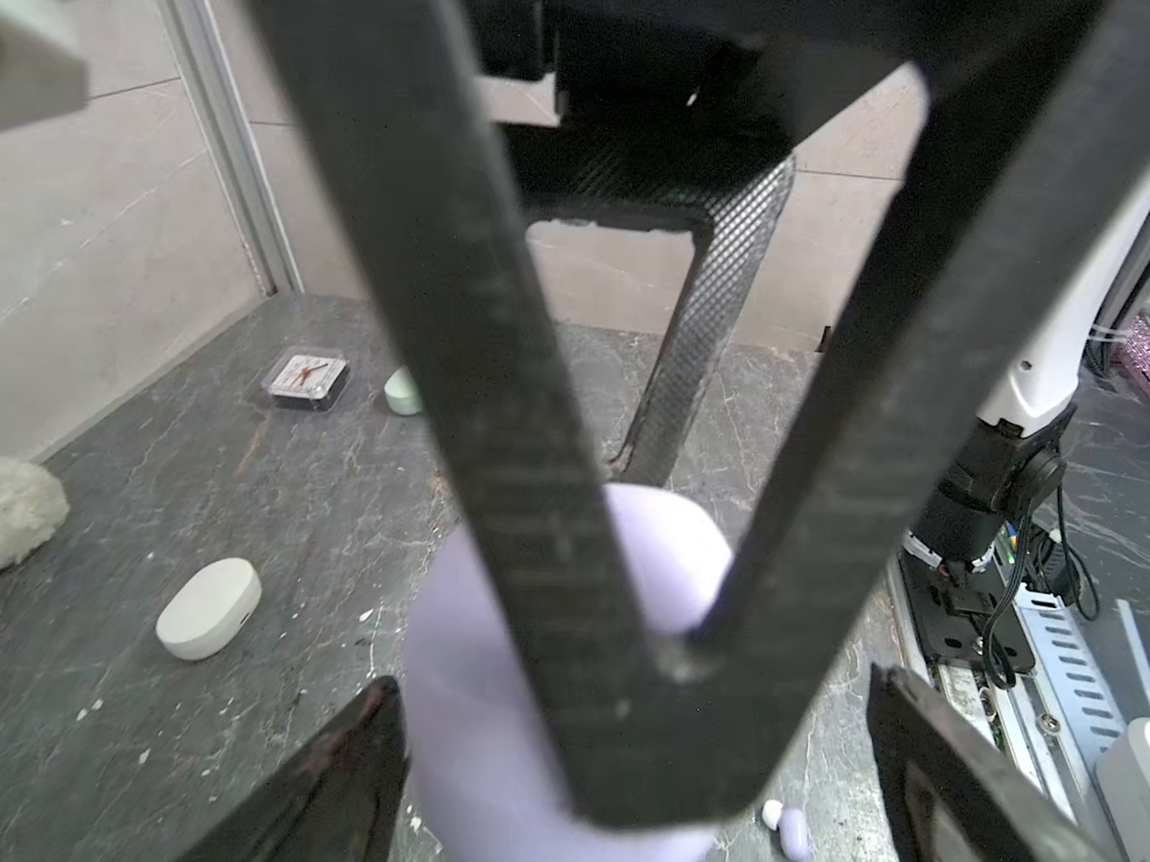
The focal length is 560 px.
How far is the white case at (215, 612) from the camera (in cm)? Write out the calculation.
Real span ≈ 4.7 cm
Opposite edges: (184, 584), (237, 632)
Span in the image = √((237 − 184)² + (632 − 584)²) = 72 px
Distance = focal length × real span ÷ span in the image = 560 × 4.7 ÷ 72 = 36.6 cm
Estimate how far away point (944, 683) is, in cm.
36.3
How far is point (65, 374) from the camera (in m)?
0.519
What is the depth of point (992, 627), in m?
0.381
